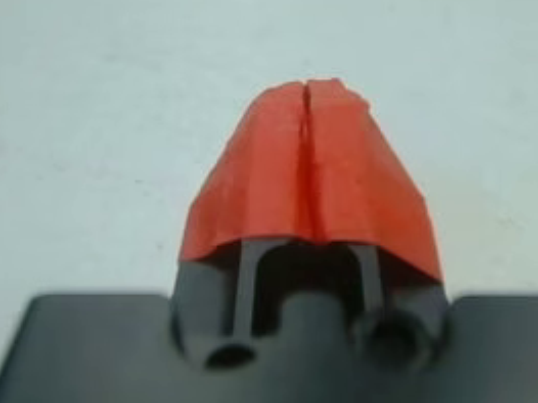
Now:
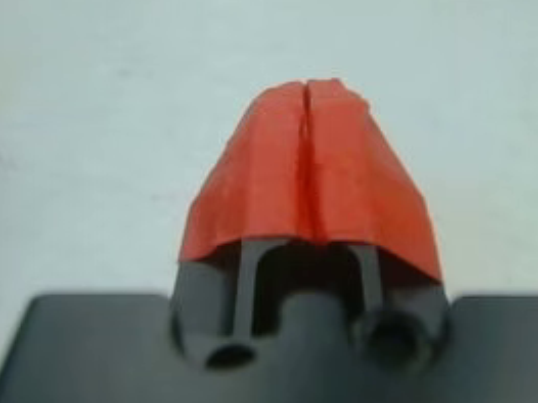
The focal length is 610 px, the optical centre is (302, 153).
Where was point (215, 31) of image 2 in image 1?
[204, 16]
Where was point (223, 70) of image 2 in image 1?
[211, 55]
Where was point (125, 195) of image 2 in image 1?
[109, 179]
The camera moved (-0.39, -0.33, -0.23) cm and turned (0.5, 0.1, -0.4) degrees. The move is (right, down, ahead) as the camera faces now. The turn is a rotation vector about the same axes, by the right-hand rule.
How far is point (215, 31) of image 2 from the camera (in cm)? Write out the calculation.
Match in image 1: (204, 16)
Lens distortion: small
With the camera's turn undone = (204, 16) rotated by (-0.5, -0.1, 0.4) degrees = (204, 21)
Shift in x = 204 − 215 = -11 px
Pixels from centre = 204 − 302 = -98 px
Depth = (focal length × move right − pixels from centre × move ahead) ÷ shift = (610 × (-0.39) − (-98) × (-0.23)) ÷ (-11) = (-237.9 − 22.54) ÷ (-11) = -260.44 ÷ (-11) = 23.7 cm
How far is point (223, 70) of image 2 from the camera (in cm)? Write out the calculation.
Match in image 1: (211, 55)
Lens distortion: small
With the camera's turn undone = (211, 55) rotated by (-0.5, -0.1, 0.4) degrees = (211, 60)
Shift in x = 211 − 223 = -12 px
Pixels from centre = 211 − 302 = -91 px
Depth = (focal length × move right − pixels from centre × move ahead) ÷ shift = (610 × (-0.39) − (-91) × (-0.23)) ÷ (-12) = (-237.9 − 20.93) ÷ (-12) = -258.83 ÷ (-12) = 21.6 cm
